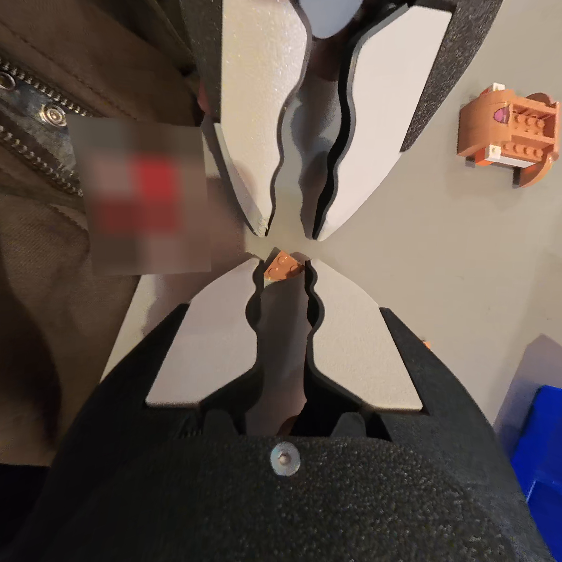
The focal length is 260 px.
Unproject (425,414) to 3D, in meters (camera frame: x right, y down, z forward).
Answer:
(0.035, 0.032, 0.062)

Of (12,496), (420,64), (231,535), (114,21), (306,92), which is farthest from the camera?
(12,496)

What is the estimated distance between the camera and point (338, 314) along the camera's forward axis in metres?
0.091

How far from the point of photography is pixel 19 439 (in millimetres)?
123

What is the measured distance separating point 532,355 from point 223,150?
0.800 feet

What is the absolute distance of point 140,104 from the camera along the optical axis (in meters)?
0.133

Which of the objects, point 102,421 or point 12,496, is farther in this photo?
point 12,496

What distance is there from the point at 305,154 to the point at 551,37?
21.9cm

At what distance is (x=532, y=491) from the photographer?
0.147 m

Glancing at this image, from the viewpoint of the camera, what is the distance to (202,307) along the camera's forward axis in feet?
0.306

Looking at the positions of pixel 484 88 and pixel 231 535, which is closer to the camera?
pixel 231 535

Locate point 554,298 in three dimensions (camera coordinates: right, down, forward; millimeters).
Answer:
(202, 13, 188)

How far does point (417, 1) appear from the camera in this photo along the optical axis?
0.076m

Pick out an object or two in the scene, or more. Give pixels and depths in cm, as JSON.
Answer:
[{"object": "small orange-brown studded lego plate", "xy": [281, 267], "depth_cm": 13.8}, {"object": "bin", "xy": [560, 471], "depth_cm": 14.1}]

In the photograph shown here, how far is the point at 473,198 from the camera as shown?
17.6 centimetres

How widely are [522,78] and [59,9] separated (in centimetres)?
27.7

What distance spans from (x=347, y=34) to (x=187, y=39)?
0.308ft

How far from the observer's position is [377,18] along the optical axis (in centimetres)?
8.5
